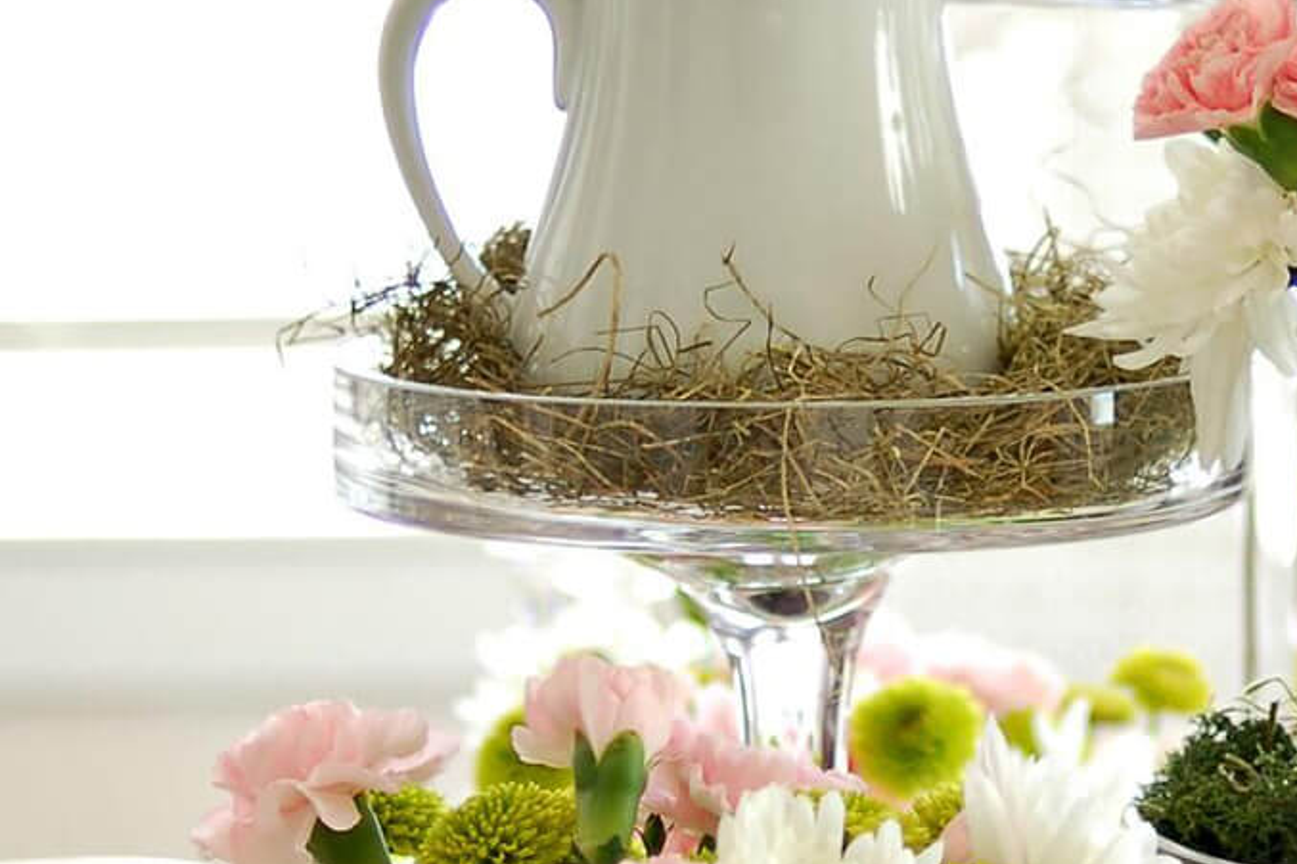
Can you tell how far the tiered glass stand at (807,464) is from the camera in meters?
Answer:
1.28 m
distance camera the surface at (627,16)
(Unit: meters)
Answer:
1.35 m
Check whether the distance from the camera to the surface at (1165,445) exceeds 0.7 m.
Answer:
yes
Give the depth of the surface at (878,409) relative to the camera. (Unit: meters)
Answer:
1.28 m
